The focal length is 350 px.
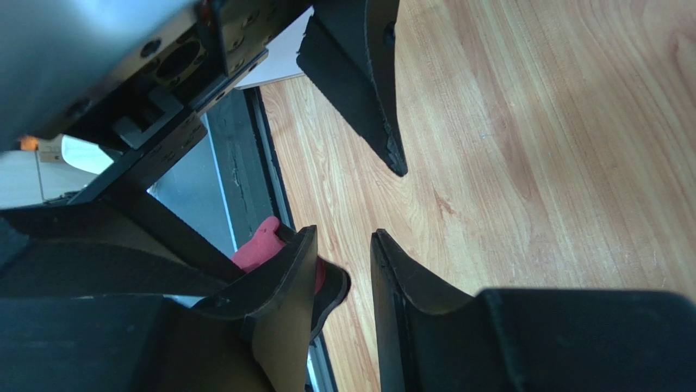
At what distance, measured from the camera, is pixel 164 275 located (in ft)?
0.375

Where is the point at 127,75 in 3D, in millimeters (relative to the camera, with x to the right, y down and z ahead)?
(-50, -28, 81)

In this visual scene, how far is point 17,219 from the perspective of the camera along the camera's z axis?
7.1cm

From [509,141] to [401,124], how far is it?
92mm

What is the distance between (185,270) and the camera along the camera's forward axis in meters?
0.120

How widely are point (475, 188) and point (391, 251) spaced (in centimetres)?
16.6

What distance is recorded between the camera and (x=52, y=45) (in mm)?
69

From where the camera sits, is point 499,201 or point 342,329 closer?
point 499,201

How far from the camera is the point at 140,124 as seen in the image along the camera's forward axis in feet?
0.377

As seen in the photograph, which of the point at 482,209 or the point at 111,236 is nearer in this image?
the point at 111,236

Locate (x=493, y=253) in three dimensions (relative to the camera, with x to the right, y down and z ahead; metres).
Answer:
(0.107, 0.042, 0.249)

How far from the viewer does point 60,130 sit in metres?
0.078

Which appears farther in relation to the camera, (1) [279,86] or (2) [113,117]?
(1) [279,86]

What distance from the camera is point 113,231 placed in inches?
3.79

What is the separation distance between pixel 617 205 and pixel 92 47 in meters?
0.241

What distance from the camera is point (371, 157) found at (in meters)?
0.324

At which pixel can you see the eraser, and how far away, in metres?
(258, 245), 0.183 metres

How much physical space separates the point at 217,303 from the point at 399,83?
0.854 ft
